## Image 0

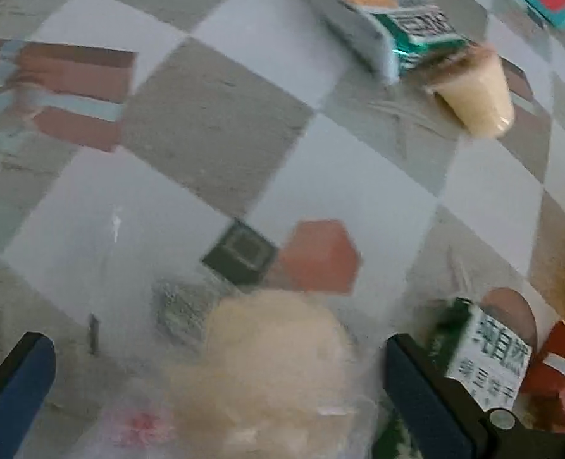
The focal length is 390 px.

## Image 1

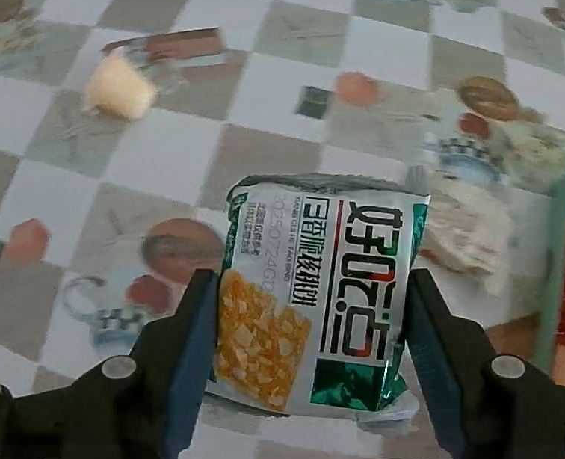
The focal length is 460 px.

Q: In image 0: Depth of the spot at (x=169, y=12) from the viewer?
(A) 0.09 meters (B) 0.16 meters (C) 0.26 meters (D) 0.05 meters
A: (B)
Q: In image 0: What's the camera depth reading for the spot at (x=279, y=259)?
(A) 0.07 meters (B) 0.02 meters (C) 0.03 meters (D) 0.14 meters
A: (D)
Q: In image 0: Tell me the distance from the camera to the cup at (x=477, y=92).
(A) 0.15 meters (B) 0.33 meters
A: (A)
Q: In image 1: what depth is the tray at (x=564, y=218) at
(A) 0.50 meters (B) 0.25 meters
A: (B)
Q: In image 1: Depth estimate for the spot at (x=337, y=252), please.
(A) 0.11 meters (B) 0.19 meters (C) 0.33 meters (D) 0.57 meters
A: (A)
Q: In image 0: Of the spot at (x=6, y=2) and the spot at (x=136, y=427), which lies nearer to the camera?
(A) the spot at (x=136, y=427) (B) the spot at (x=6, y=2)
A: (A)
